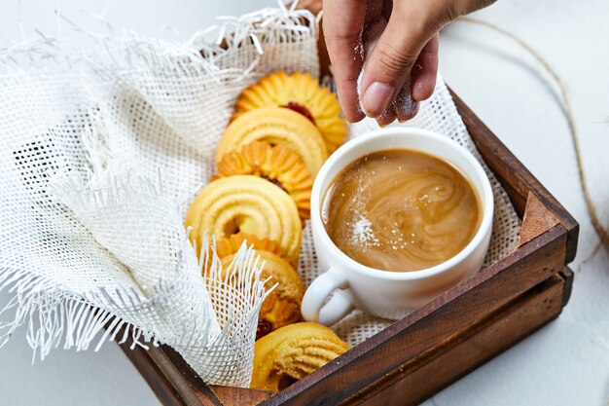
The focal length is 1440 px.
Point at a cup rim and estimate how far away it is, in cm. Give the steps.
Pixel: (409, 274)
Edges: (311, 198), (492, 209)
Apparent size = sqrt((492 - 311)**2 + (209 - 198)**2) = 181 px
Actual size ~ 9.3 cm
Distance from the camera = focal length * actual size / apparent size = 1440 * 9.3 / 181 = 74.0 cm
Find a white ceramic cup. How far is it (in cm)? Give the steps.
Pixel: (379, 281)
Edges: (331, 324), (453, 141)
Apparent size = sqrt((453 - 331)**2 + (324 - 141)**2) = 220 px
Actual size ~ 11.2 cm
Distance from the camera = focal length * actual size / apparent size = 1440 * 11.2 / 220 = 73.3 cm
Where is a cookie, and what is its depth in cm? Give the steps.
Pixel: (246, 212)
Edges: (192, 203), (300, 222)
Apparent size = sqrt((300 - 192)**2 + (222 - 203)**2) = 110 px
Actual size ~ 5.8 cm
Distance from the camera = focal length * actual size / apparent size = 1440 * 5.8 / 110 = 75.9 cm
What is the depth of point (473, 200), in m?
0.76
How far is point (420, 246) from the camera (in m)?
0.74
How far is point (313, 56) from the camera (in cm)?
83.1
